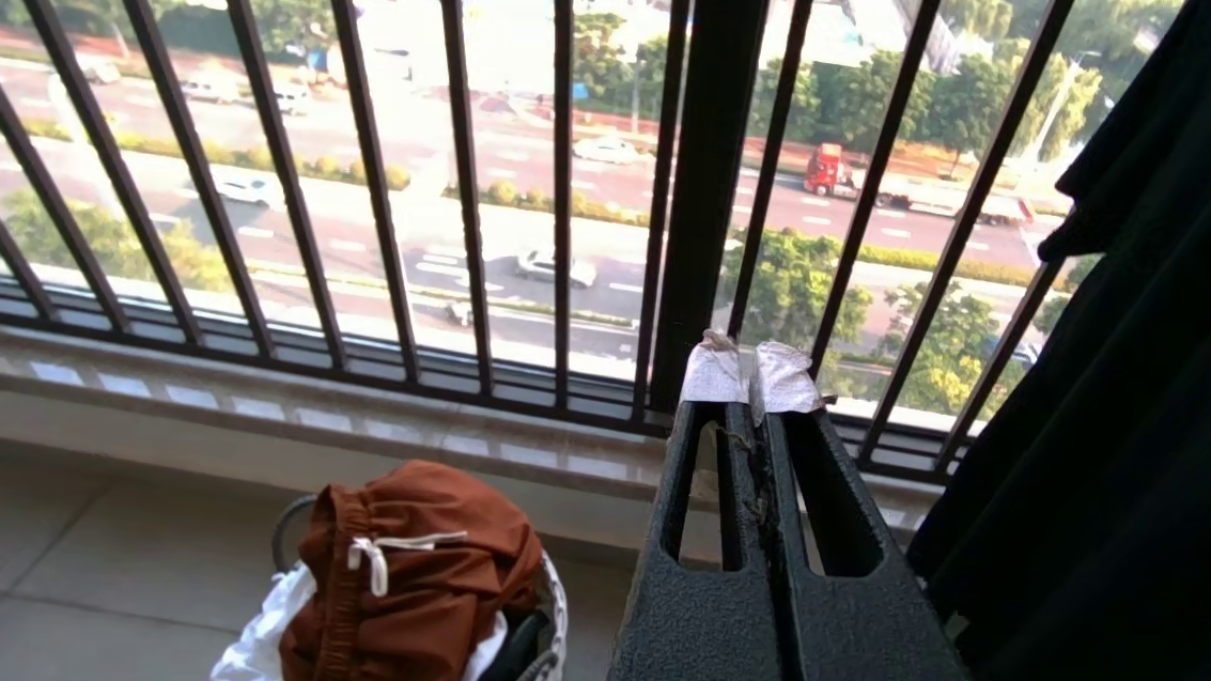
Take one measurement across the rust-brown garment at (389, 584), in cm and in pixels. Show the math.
Actual size ≈ 23.2 cm
Edge pixels: (308, 568), (502, 608)
Apparent size = sqrt((502 - 308)^2 + (608 - 568)^2) = 198 px
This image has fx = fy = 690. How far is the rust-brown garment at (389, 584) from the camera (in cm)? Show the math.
Depth = focal length * actual size / apparent size = 690 * 23.2 / 198 = 80.8 cm
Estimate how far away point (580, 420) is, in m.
1.190
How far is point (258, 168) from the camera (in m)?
1.006
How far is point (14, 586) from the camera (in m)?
1.220
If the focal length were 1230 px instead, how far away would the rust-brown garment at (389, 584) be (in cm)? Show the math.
Depth = focal length * actual size / apparent size = 1230 * 23.2 / 198 = 144.1 cm
